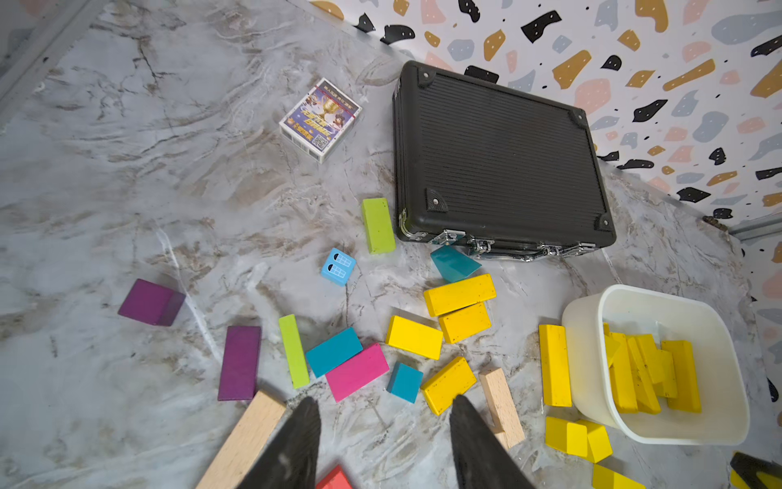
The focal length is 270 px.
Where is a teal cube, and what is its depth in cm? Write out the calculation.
Location: (405, 381)
Endpoints: (391, 377), (419, 387)
Span in the image = √((419 - 391)² + (387 - 377)²) = 30 px
True span ≈ 3.2 cm
Distance from the camera = focal length · true span / span in the image = 270 · 3.2 / 30 = 28.8 cm
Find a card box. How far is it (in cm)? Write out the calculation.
Location: (319, 118)
Endpoints: (299, 102), (340, 136)
Span in the image = √((340 - 299)² + (136 - 102)²) = 53 px
True span ≈ 6.1 cm
Distance from the camera = focal length · true span / span in the image = 270 · 6.1 / 53 = 31.1 cm
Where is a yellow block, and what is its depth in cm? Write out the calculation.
Location: (449, 383)
Endpoints: (427, 403), (469, 367)
Span in the image = √((469 - 427)² + (403 - 367)²) = 55 px
True span ≈ 6.0 cm
Distance from the camera = focal length · true span / span in the image = 270 · 6.0 / 55 = 29.5 cm
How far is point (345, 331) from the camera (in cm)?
27.0
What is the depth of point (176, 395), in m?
0.240
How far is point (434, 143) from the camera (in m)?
0.313
